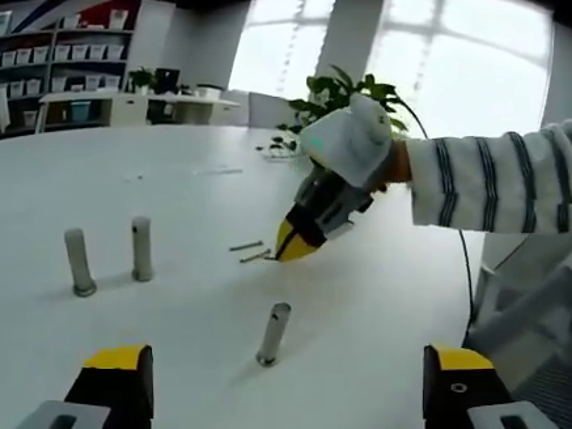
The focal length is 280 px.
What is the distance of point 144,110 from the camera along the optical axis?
2.441 meters

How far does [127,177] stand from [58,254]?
0.884 ft

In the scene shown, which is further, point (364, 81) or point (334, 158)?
point (364, 81)

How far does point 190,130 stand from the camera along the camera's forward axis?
1.032 metres

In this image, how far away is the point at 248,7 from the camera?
142.13 inches

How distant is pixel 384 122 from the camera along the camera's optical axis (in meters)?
0.207

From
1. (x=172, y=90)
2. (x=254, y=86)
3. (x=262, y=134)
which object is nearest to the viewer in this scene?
(x=262, y=134)

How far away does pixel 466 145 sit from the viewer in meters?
0.243

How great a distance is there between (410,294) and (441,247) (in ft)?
0.836

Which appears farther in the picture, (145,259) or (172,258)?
(172,258)

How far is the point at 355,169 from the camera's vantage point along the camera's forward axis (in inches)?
9.20

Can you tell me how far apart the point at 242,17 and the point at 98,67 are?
8.656 ft

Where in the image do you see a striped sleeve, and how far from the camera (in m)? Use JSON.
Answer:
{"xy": [500, 183], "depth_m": 0.226}

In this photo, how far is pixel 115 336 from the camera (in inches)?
7.29

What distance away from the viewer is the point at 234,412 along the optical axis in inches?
6.28

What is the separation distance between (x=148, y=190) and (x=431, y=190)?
0.438 m

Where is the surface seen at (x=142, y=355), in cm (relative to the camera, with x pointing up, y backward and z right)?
(-5.3, -8.6, -5.5)

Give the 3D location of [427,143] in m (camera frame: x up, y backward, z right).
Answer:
(0.076, -0.257, 0.147)
